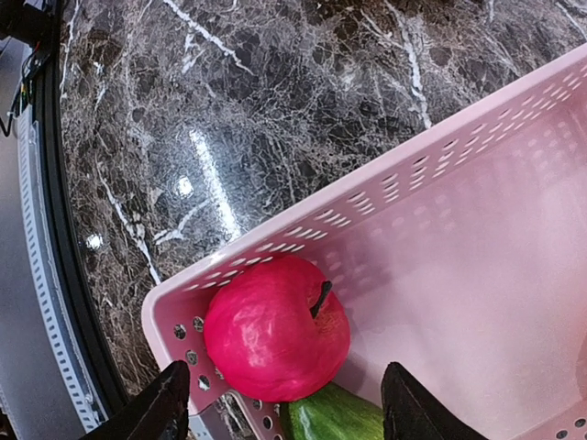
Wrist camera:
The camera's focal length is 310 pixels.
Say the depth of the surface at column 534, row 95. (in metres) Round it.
Approximately 0.10 m

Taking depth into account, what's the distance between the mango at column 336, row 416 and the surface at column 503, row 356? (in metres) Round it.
Approximately 0.11 m

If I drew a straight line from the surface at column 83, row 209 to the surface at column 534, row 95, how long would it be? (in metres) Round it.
Approximately 0.37 m

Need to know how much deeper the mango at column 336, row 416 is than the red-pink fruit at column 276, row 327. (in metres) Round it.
Approximately 0.02 m

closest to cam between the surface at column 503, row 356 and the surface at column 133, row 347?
The surface at column 503, row 356

